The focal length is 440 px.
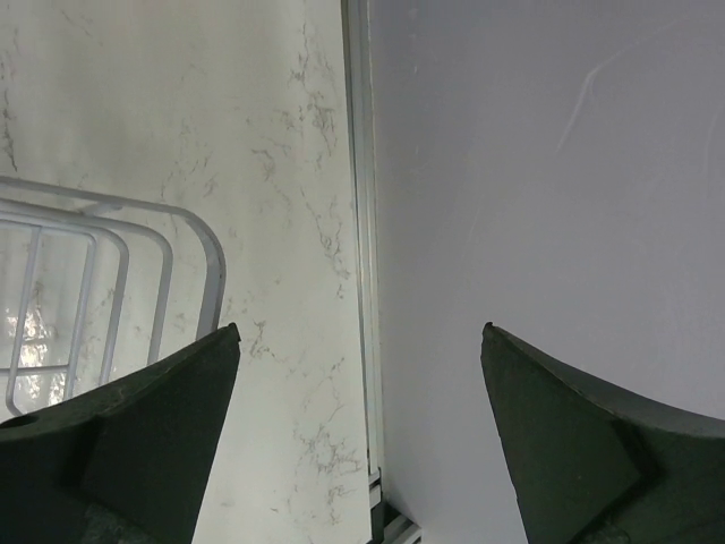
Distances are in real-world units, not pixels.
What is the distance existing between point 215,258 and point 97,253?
0.062m

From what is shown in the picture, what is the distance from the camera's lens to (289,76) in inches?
10.86

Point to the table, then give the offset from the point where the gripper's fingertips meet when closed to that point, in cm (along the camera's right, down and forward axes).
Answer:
(282, 170), offset (-4.8, -8.6, 13.5)

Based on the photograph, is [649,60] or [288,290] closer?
[649,60]

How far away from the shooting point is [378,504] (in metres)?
0.451

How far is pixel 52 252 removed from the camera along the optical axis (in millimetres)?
205

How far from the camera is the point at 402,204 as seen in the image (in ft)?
1.274

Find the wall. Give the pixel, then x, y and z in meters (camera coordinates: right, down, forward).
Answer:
(545,170), at (0.123, -0.068, 0.294)

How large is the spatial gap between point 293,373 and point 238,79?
7.74 inches

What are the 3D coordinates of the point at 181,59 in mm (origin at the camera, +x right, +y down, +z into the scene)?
(-94, -112, 230)

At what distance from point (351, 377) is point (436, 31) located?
0.276 m

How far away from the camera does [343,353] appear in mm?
353

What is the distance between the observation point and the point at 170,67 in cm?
22.7

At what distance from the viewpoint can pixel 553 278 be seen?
30.7 cm

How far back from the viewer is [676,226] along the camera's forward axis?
0.811 ft

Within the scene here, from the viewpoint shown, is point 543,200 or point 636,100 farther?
point 543,200

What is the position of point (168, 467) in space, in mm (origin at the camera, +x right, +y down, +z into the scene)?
(-43, 44, 99)

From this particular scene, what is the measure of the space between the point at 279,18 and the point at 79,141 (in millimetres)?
136

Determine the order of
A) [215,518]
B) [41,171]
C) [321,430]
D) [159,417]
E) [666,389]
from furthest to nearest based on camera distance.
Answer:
[321,430] → [215,518] → [666,389] → [41,171] → [159,417]
